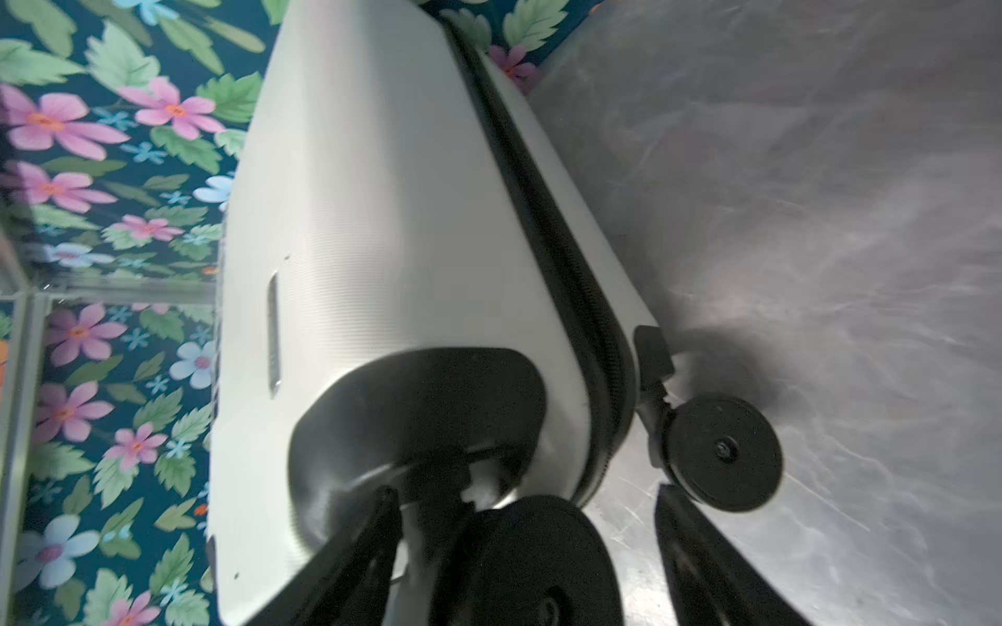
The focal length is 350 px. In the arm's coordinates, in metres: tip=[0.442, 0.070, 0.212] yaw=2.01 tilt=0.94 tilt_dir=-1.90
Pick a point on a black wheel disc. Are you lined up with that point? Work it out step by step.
Black wheel disc: pixel (725, 455)
Where the gripper would land, going straight down: (687, 428)
Gap right in the picture: about 0.015 m
Gap up in the picture: about -0.013 m
Picture right, in the arm's axes = (cos(yaw), sin(yaw)) = (cos(2.01), sin(2.01)) = (-0.425, 0.905)
Picture up, in the arm's axes = (-sin(yaw), cos(yaw)) = (-0.905, -0.425)
Move = gap right * picture right + gap up * picture up = 0.015 * (-0.425, 0.905) + (-0.013) * (-0.905, -0.425) = (0.005, 0.019) m
Goal = tip + move = (0.442, 0.070) + (0.005, 0.019) = (0.447, 0.089) m
Length of the move = sqrt(0.005^2 + 0.019^2) = 0.01965 m
Lined up (within 0.02 m)? 0.01965 < 0.02, so yes
